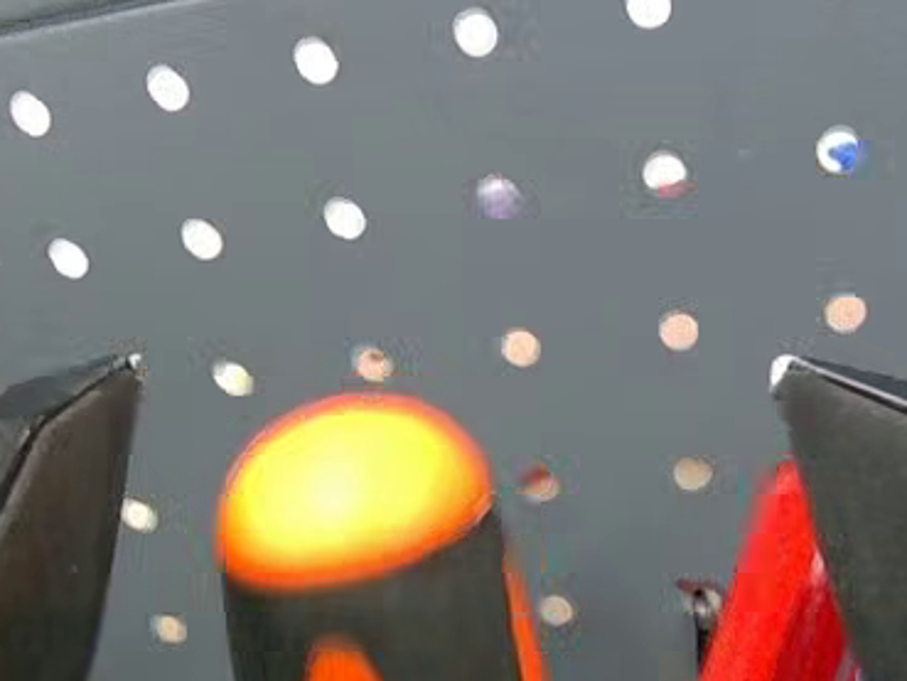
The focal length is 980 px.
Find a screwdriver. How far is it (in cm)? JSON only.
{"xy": [387, 657], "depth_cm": 9.9}
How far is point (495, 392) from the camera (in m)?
0.17
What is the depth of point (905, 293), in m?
0.16
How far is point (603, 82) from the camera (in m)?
0.16
